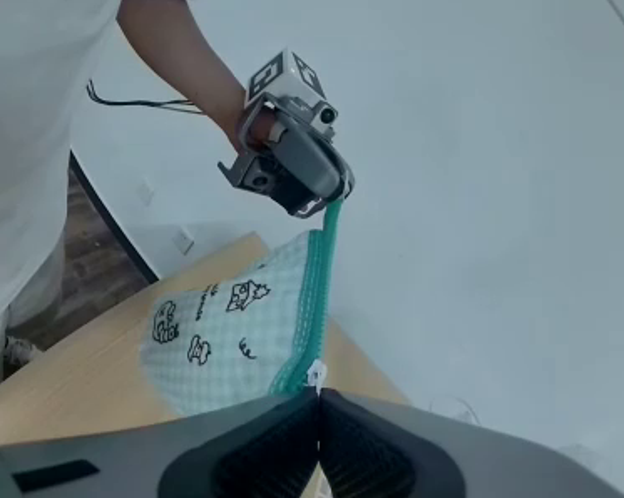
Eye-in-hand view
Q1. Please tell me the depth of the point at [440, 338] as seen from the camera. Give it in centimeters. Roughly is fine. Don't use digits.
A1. Eighty-two centimetres.

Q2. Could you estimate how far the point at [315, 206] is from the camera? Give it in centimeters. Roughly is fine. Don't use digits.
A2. Twenty-nine centimetres.

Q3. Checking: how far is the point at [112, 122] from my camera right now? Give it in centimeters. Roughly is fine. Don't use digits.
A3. Ninety-six centimetres.

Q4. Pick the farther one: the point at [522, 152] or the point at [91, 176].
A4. The point at [91, 176].

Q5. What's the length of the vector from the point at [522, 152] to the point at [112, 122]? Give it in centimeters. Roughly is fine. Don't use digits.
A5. One hundred sixty-one centimetres.

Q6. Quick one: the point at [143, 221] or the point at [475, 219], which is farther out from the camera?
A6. The point at [143, 221].

